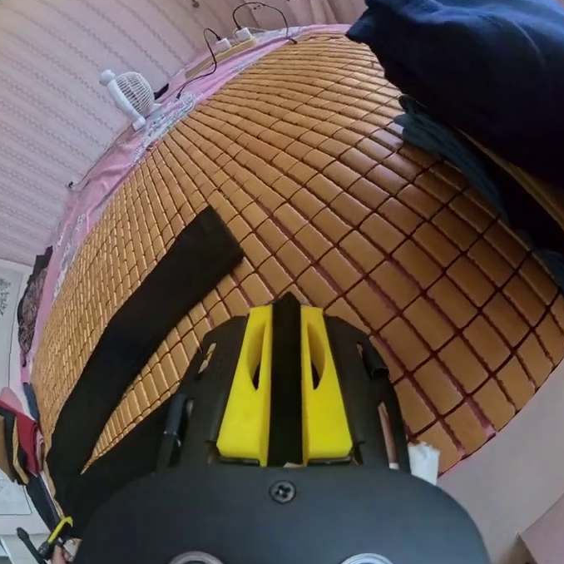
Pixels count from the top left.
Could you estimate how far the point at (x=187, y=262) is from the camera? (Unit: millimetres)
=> 311mm.
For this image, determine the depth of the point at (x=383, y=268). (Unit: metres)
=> Approximately 0.20m.
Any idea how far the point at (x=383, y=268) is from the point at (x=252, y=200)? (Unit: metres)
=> About 0.19m.
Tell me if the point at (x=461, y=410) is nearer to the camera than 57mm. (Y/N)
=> N
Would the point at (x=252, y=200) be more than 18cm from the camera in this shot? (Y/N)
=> Y
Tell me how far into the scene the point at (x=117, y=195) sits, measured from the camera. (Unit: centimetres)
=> I'd estimate 62cm.
